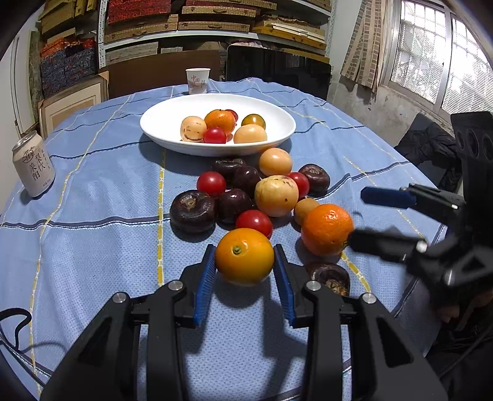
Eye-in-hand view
Q1. Estimate the real-world distance between the white bowl at (160,130) and the paper cup at (198,80).
A1. 29.3 centimeters

Q2. Find the true width of the yellow-orange round fruit.
A2. 3.4 centimeters

Q3. Which has the lower depth value, the paper cup or the white bowl?
A3. The white bowl

